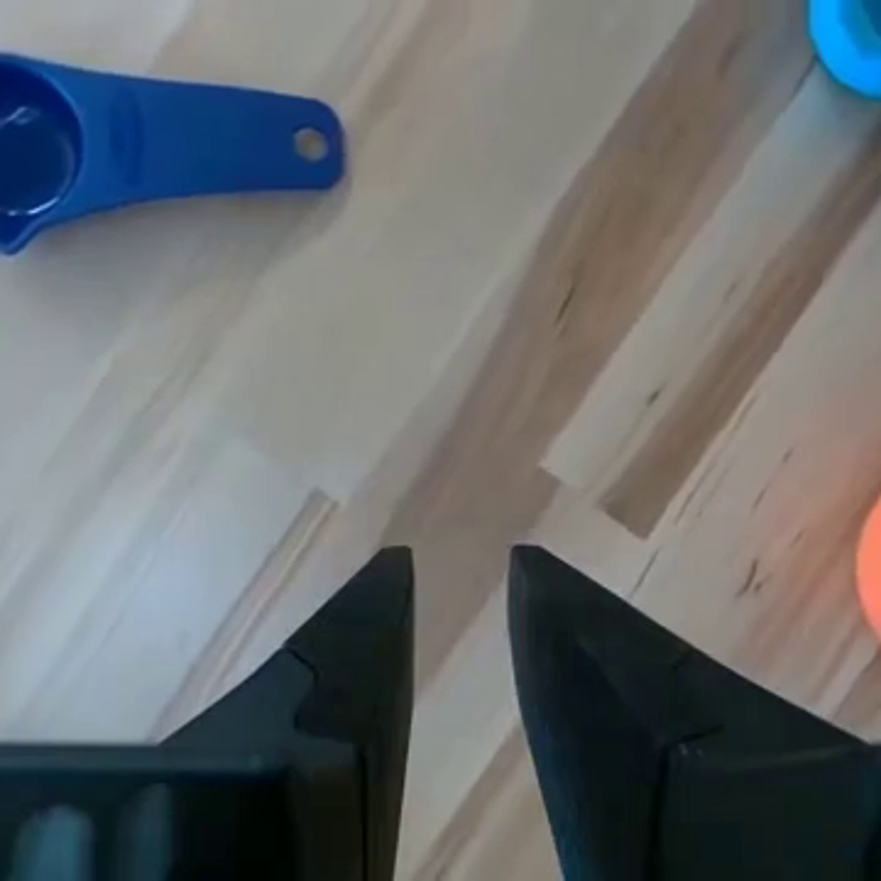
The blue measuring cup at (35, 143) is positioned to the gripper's left.
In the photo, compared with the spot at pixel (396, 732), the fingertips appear higher.
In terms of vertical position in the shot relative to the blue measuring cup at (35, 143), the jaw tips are further down.
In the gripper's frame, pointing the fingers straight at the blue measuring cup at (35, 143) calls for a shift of 124 mm left and 61 mm up.
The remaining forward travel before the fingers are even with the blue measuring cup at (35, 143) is 168 mm.
